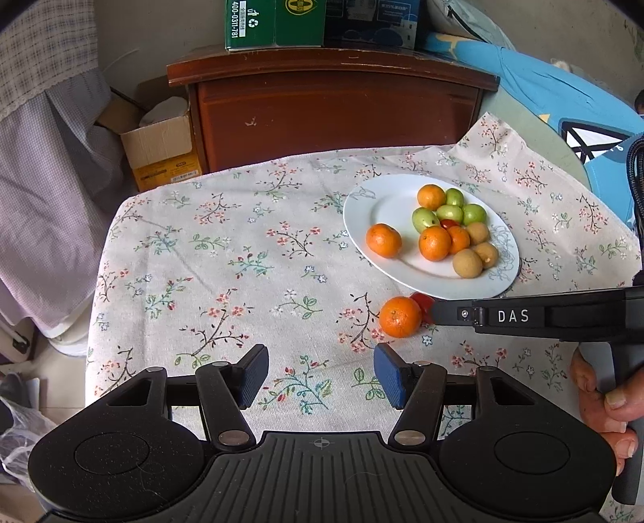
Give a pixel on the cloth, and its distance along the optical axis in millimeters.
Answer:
[250,258], 282 millimeters

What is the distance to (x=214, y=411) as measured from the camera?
0.230ft

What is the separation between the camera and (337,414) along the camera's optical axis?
18.8 cm

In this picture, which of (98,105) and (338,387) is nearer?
(338,387)

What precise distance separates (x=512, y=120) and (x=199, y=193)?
1.603 ft

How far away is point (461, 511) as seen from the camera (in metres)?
0.036

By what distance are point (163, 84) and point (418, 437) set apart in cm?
81.7

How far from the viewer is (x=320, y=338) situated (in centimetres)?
23.0

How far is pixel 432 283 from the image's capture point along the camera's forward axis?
0.257m

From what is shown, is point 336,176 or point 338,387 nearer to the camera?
point 338,387

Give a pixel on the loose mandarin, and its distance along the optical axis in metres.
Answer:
(399,316), 0.217 metres

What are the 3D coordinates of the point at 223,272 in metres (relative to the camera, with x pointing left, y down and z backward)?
(0.091, -0.005, -0.267)

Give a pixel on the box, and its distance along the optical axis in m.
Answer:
(161, 149), 0.426 m

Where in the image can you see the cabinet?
(334, 117)

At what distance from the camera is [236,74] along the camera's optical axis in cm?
27.8

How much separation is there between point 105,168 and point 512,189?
679mm

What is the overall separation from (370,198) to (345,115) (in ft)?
0.460

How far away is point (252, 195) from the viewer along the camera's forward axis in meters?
0.345

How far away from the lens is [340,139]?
402 millimetres

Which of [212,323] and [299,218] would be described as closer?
[212,323]

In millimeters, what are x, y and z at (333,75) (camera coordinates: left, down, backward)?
(-13, -259, -320)
